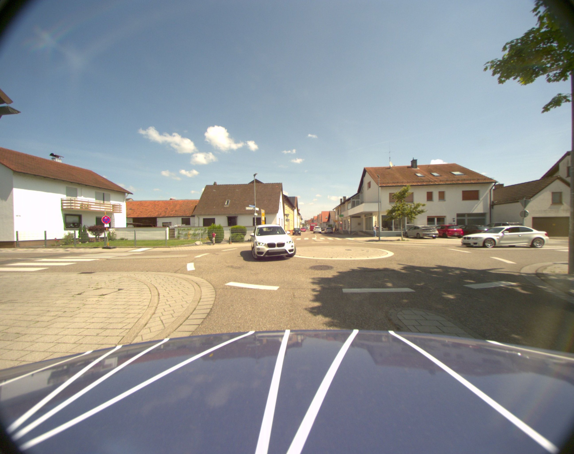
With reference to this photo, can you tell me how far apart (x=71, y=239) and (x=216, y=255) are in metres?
17.3

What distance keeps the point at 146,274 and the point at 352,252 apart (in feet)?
32.4

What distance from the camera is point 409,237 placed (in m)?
24.0

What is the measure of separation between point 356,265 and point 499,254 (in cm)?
956

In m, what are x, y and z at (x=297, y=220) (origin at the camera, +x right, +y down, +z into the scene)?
(3.31, -3.22, 70.34)

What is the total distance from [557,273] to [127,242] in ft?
94.6

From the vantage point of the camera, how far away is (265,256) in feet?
28.1

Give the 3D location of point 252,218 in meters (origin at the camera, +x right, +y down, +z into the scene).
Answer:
(-4.76, -1.40, 27.23)

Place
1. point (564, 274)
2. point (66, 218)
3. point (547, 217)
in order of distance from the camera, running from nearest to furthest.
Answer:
point (564, 274) < point (66, 218) < point (547, 217)

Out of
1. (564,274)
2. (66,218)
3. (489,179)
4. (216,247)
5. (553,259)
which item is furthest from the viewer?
(489,179)

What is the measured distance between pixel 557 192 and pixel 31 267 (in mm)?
41382

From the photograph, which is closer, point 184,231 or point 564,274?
point 564,274

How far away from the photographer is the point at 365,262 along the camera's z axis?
880cm

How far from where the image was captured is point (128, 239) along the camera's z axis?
79.1 ft

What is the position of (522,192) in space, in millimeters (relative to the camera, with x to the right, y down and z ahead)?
(26555, -4154, 22844)

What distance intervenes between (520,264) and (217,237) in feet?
61.4

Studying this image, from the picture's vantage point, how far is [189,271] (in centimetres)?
784

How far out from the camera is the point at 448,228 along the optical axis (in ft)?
71.5

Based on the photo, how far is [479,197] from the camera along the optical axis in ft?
82.5

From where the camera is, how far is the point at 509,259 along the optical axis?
9.77m

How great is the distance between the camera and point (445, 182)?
82.8 feet

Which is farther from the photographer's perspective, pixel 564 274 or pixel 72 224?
pixel 72 224

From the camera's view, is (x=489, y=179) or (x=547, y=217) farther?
(x=489, y=179)
